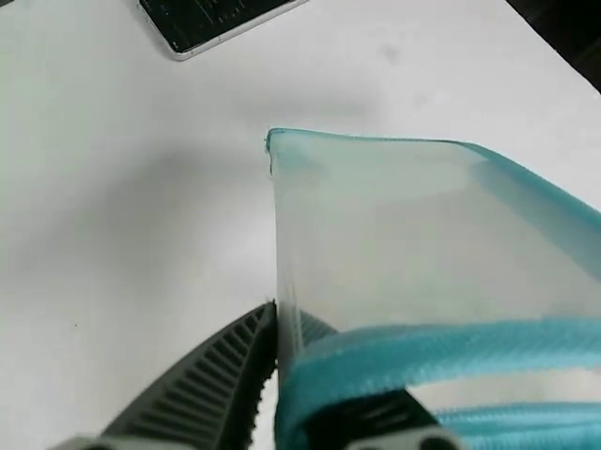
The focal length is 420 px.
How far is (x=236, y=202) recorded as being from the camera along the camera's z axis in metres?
0.348

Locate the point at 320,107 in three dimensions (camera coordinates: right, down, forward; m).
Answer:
(0.017, -0.107, 0.381)

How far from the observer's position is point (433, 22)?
41.9cm

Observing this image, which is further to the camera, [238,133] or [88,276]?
[238,133]

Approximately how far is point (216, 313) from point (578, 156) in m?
0.361

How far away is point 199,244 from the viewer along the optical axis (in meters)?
0.335

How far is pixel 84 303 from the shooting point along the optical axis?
0.312m

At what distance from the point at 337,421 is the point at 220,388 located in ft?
0.088

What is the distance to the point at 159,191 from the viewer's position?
342mm

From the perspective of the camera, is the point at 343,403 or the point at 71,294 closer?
the point at 343,403

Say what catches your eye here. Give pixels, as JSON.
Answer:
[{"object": "pouch", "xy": [394, 235]}]

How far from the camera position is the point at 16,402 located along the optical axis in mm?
289

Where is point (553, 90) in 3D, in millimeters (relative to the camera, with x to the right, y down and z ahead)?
(247, -134, 416)

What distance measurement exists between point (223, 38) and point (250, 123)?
86 millimetres

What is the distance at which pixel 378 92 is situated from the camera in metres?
0.392

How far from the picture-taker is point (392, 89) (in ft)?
1.295

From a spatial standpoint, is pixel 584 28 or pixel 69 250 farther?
pixel 584 28

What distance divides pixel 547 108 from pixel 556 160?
5.5 centimetres
